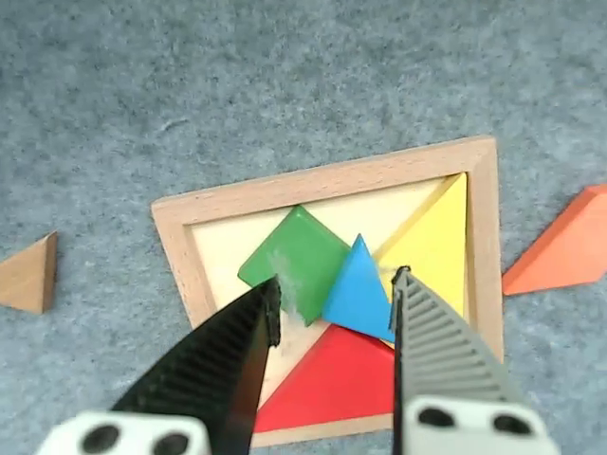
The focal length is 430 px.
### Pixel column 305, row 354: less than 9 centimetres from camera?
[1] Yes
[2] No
[2]

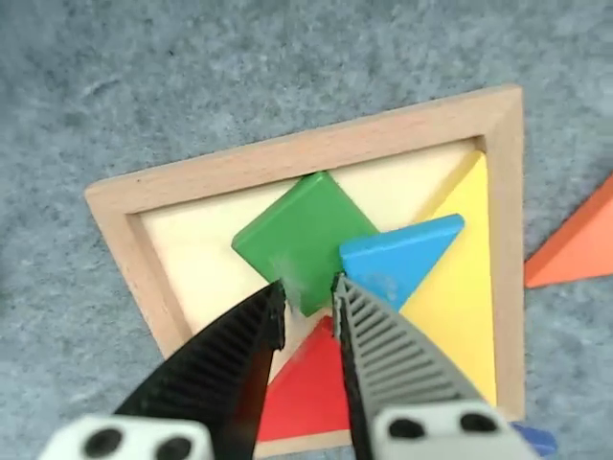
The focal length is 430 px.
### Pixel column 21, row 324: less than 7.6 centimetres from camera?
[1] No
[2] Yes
[1]

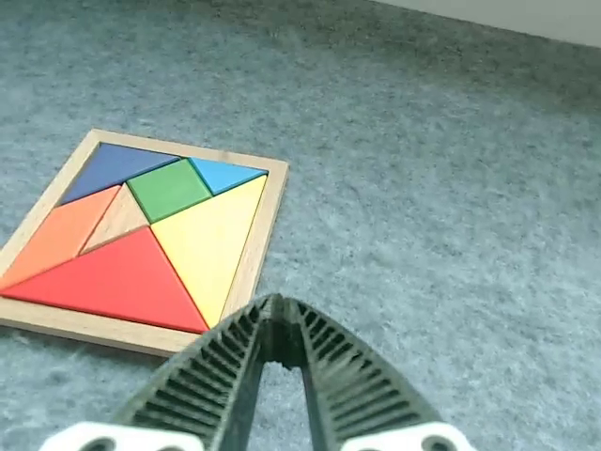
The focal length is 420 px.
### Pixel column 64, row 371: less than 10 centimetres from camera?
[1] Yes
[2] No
[2]

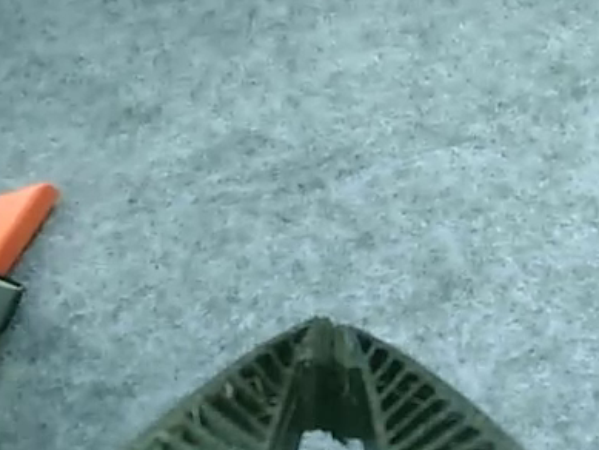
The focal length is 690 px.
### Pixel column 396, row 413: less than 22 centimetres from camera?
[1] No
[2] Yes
[2]

